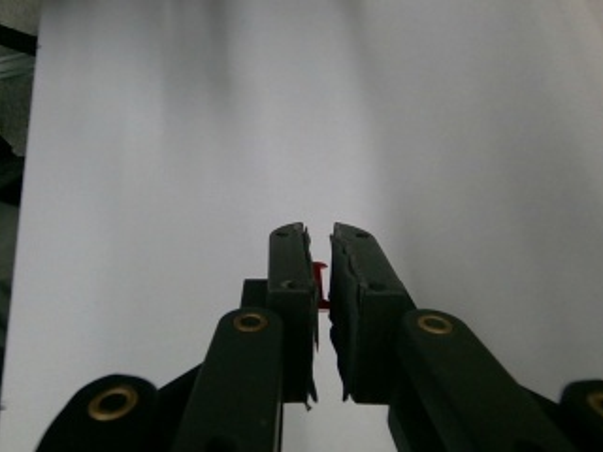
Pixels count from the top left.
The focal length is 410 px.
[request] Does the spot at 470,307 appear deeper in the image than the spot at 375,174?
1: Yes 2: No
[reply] 2
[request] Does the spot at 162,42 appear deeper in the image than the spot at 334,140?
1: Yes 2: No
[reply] 1
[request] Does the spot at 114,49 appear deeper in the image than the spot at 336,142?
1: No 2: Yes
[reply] 2
